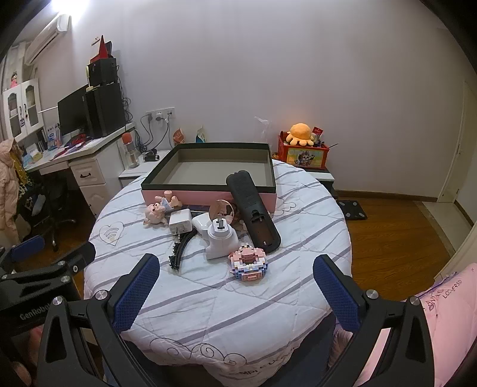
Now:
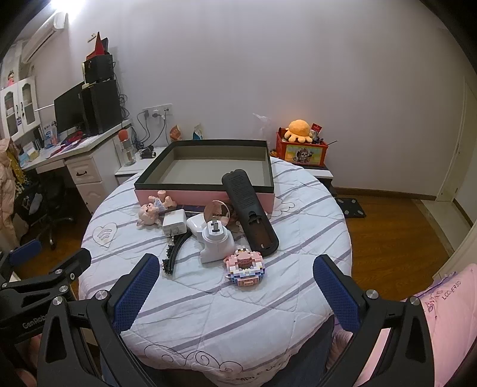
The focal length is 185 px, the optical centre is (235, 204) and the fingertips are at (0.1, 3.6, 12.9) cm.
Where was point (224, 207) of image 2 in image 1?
[229, 207]
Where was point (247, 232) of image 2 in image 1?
[250, 230]
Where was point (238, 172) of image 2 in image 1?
[242, 173]
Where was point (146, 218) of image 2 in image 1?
[152, 217]
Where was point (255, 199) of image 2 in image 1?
[257, 198]
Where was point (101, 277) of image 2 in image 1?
[107, 274]
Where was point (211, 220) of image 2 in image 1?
[216, 218]
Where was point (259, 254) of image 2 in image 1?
[262, 250]
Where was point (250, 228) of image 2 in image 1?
[253, 226]
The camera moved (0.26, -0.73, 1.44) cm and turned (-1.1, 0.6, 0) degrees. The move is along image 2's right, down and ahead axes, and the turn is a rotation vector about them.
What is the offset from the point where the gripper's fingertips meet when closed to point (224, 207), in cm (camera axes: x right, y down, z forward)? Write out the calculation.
In image 1: (229, 207)
Lens distortion: small
Corrected for the turn = (229, 207) rotated by (1.1, -0.6, 0) degrees = (227, 203)
Shift in y = 203 - 207 = -4 px, too small to triangulate
Estimated depth ≈ 29.4 cm
Right of the camera = (x - centre x) · depth / focal length = (224 - 235) · 29.4 / 185 = -1.7 cm
Down from the camera = (y - centre y) · depth / focal length = (207 - 204) · 29.4 / 185 = 0.5 cm
From the fingertips = (right, down, depth) - fingertips = (-1.7, 0.5, 29.4) - (0.1, 3.6, 12.9) = (-1.8, -3.1, 16.5) cm
Between the fingers? no
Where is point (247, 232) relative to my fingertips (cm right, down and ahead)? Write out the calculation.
In image 1: (250, 230)
Lens distortion: small
Corrected for the turn = (250, 230) rotated by (1.1, -0.6, 0) degrees = (248, 226)
Shift in y = 226 - 232 = -6 px, too small to triangulate
Estimated depth ≈ 28.6 cm
Right of the camera = (x - centre x) · depth / focal length = (247 - 235) · 28.6 / 185 = 1.9 cm
Down from the camera = (y - centre y) · depth / focal length = (232 - 204) · 28.6 / 185 = 4.3 cm
From the fingertips = (right, down, depth) - fingertips = (1.9, 4.3, 28.6) - (0.1, 3.6, 12.9) = (1.8, 0.7, 15.7) cm
Between the fingers? no
